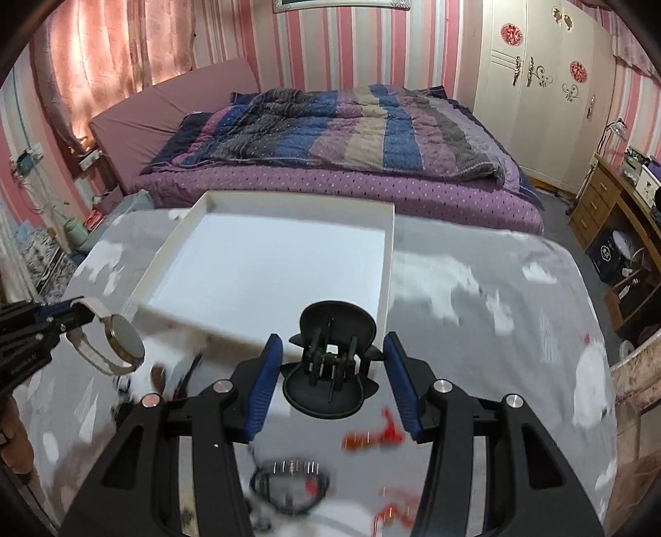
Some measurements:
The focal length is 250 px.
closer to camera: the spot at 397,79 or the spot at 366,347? The spot at 366,347
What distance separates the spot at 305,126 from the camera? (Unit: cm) 124 centimetres
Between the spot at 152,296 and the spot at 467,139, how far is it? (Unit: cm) 149 centimetres
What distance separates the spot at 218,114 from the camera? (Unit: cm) 131 centimetres
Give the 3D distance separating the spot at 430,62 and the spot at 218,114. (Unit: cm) 205 centimetres
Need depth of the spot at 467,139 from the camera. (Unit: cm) 110 centimetres
